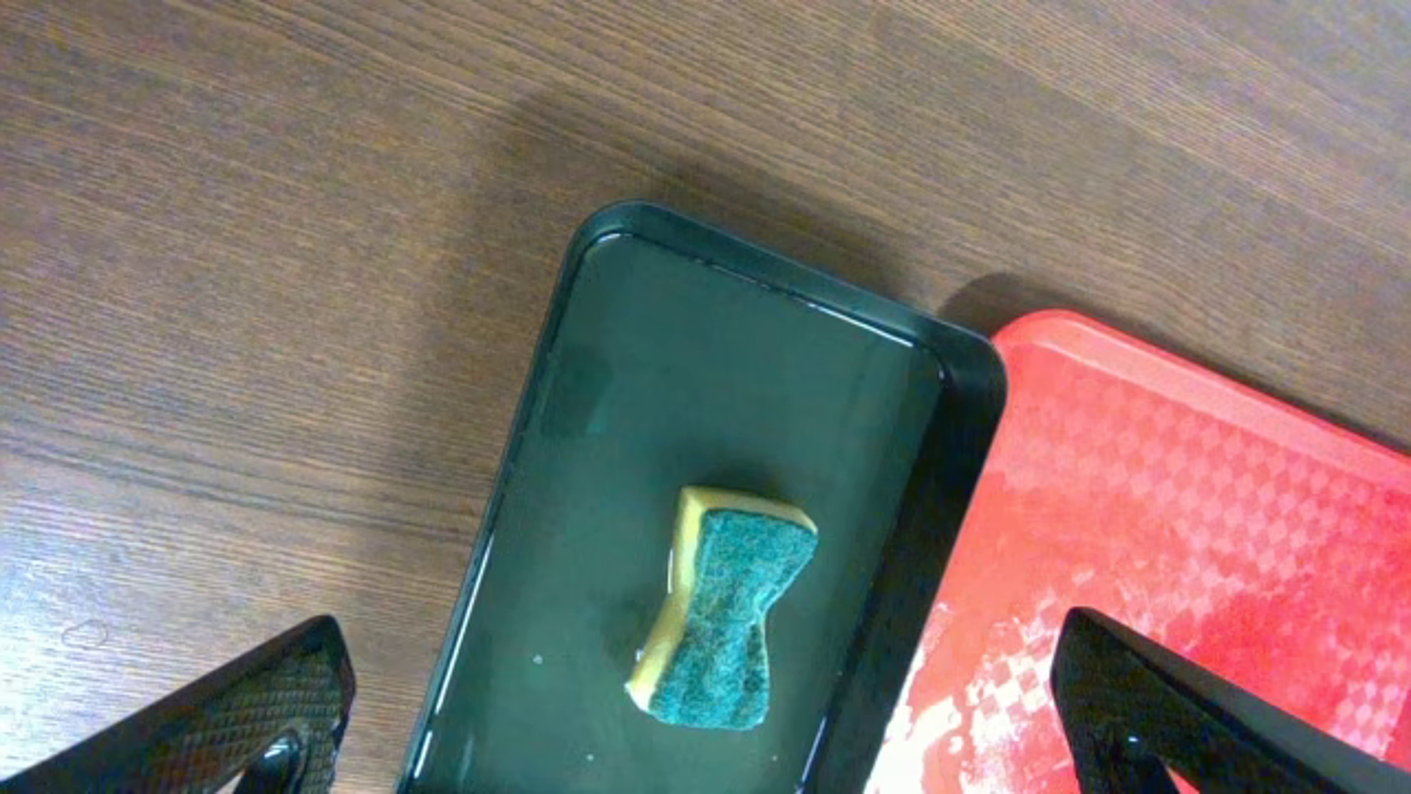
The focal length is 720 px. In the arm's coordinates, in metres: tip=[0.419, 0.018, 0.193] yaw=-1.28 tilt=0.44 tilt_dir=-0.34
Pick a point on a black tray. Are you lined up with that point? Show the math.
Black tray: pixel (596, 378)
Where the gripper would land: (571, 430)
Gap right in the picture: about 0.010 m
Gap up in the picture: about 0.021 m
Picture right, in the arm's axes = (cos(yaw), sin(yaw)) = (cos(-1.28), sin(-1.28)) = (0.287, -0.958)
Picture up, in the arm's axes = (-sin(yaw), cos(yaw)) = (0.958, 0.287)
Move = gap right * picture right + gap up * picture up = 0.010 * (0.287, -0.958) + 0.021 * (0.958, 0.287) = (0.023, -0.004) m
New position = tip + move = (0.419, 0.018) + (0.023, -0.004) = (0.442, 0.014) m
Length of the move = sqrt(0.023^2 + (-0.004)^2) = 0.023 m
Lined up (within 0.02 m)? 0.023 >= 0.02, so no
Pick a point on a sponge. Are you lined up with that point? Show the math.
Sponge: pixel (717, 618)
Where the gripper would land: (571, 430)
Gap right in the picture: about 0.055 m
Gap up in the picture: about -0.074 m
Picture right, in the arm's axes = (cos(yaw), sin(yaw)) = (cos(-1.28), sin(-1.28)) = (0.287, -0.958)
Picture up, in the arm's axes = (-sin(yaw), cos(yaw)) = (0.958, 0.287)
Move = gap right * picture right + gap up * picture up = 0.055 * (0.287, -0.958) + (-0.074) * (0.958, 0.287) = (-0.055, -0.074) m
New position = tip + move = (0.419, 0.018) + (-0.055, -0.074) = (0.364, -0.056) m
Length of the move = sqrt((-0.055)^2 + (-0.074)^2) = 0.092 m
Lined up (within 0.02 m)? 0.092 >= 0.02, so no
